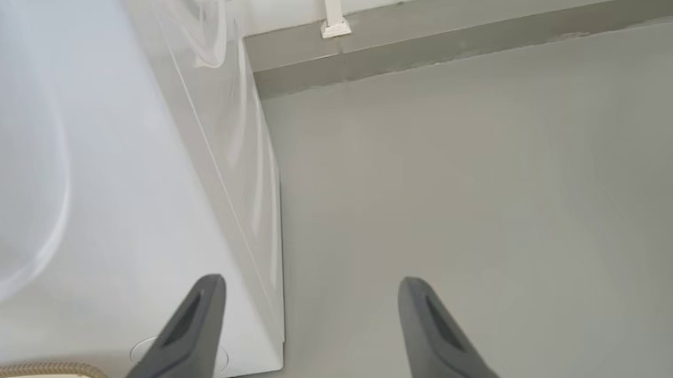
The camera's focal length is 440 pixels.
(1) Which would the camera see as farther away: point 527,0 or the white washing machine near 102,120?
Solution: Seen from the camera, of point 527,0 and the white washing machine near 102,120 the further one is point 527,0.
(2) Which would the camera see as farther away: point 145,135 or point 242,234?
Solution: Seen from the camera, of point 145,135 and point 242,234 the further one is point 242,234.
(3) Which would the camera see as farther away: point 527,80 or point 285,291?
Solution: Seen from the camera, of point 527,80 and point 285,291 the further one is point 527,80.
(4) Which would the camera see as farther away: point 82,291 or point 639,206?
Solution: Seen from the camera, of point 82,291 and point 639,206 the further one is point 639,206.
